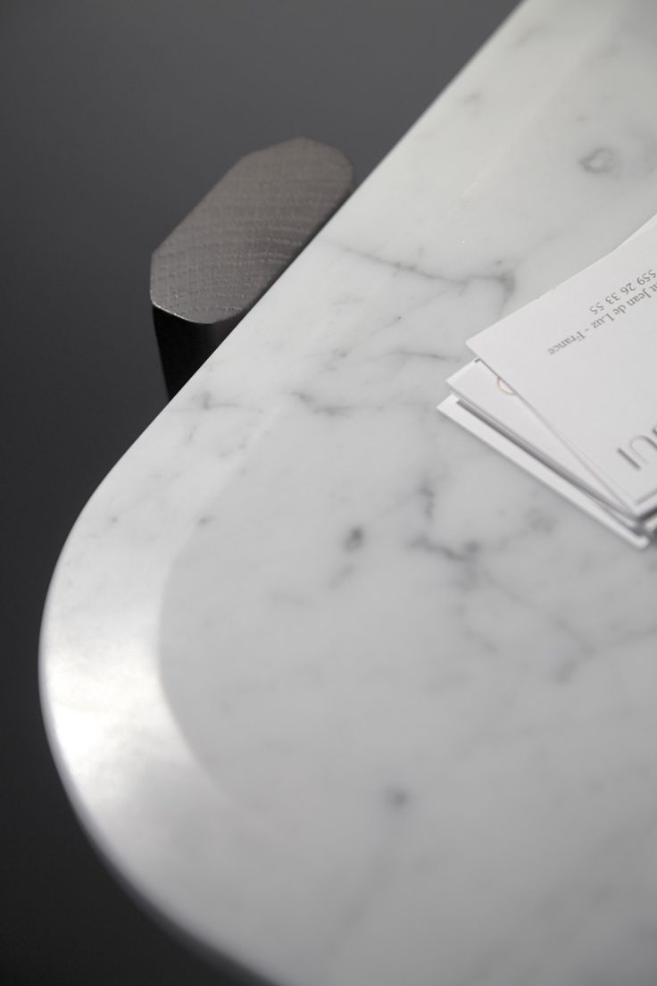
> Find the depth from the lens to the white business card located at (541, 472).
367 mm
